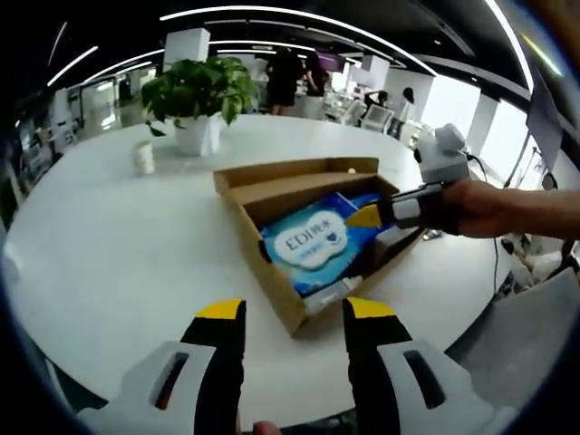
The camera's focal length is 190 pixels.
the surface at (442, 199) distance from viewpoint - 6.9 inches
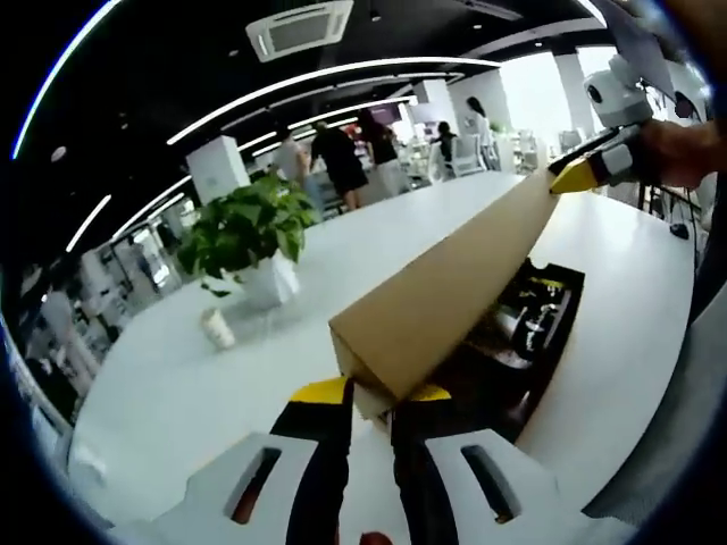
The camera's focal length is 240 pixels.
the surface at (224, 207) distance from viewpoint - 15.8 inches
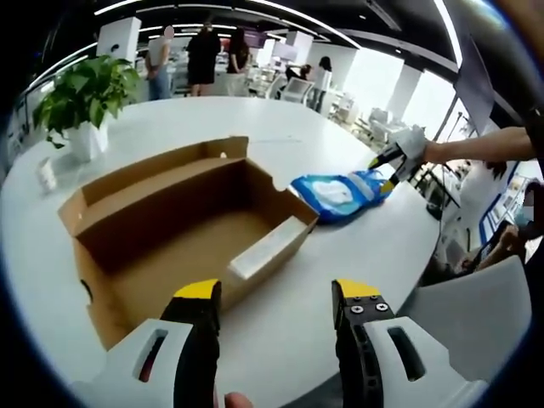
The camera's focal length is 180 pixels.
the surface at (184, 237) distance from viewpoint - 9.9 inches
